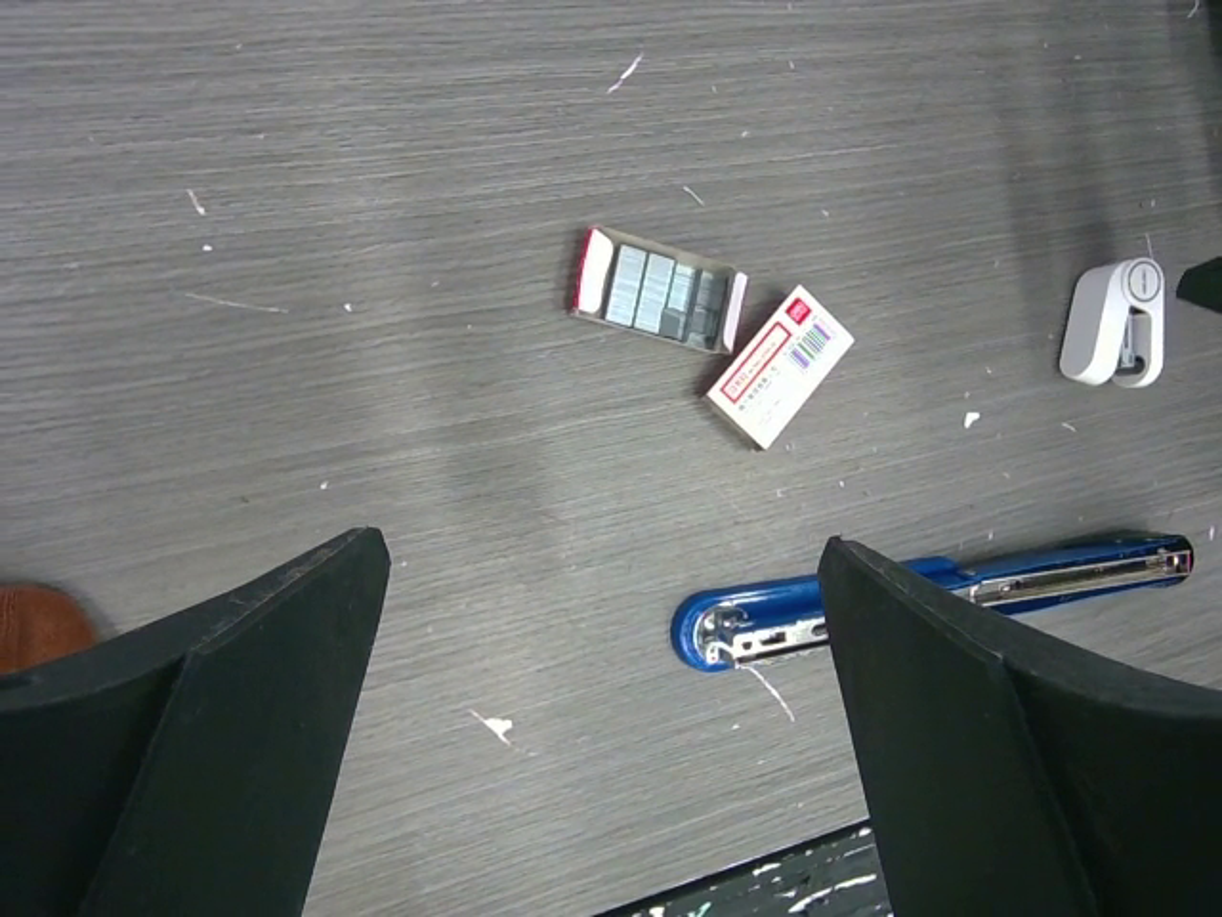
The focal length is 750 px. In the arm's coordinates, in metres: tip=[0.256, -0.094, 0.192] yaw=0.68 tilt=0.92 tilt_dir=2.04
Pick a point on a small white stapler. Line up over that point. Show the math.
Small white stapler: at (1114, 335)
Going straight down, the gripper lands at: (491, 503)
Gap right in the picture ≈ 0.313 m
Gap up in the picture ≈ 0.088 m
Picture right, in the arm's axes = (cos(yaw), sin(yaw)) = (cos(0.68), sin(0.68)) = (0.778, 0.629)
Picture up, in the arm's axes = (-sin(yaw), cos(yaw)) = (-0.629, 0.778)
Move = gap right * picture right + gap up * picture up = 0.313 * (0.778, 0.629) + 0.088 * (-0.629, 0.778) = (0.188, 0.265) m
New position = tip + move = (0.256, -0.094) + (0.188, 0.265) = (0.444, 0.171) m
Length of the move = sqrt(0.188^2 + 0.265^2) = 0.325 m
Lined up already (within 0.02 m)? 0.325 >= 0.02, so no
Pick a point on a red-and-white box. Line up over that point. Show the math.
Red-and-white box: at (778, 371)
Going straight down, the gripper lands at: (491, 503)
Gap right in the picture ≈ 0.125 m
Gap up in the picture ≈ 0.061 m
Picture right, in the arm's axes = (cos(yaw), sin(yaw)) = (cos(0.68), sin(0.68)) = (0.778, 0.629)
Picture up, in the arm's axes = (-sin(yaw), cos(yaw)) = (-0.629, 0.778)
Move = gap right * picture right + gap up * picture up = 0.125 * (0.778, 0.629) + 0.061 * (-0.629, 0.778) = (0.059, 0.126) m
New position = tip + move = (0.256, -0.094) + (0.059, 0.126) = (0.315, 0.032) m
Length of the move = sqrt(0.059^2 + 0.126^2) = 0.139 m
Lined up already (within 0.02 m)? 0.139 >= 0.02, so no
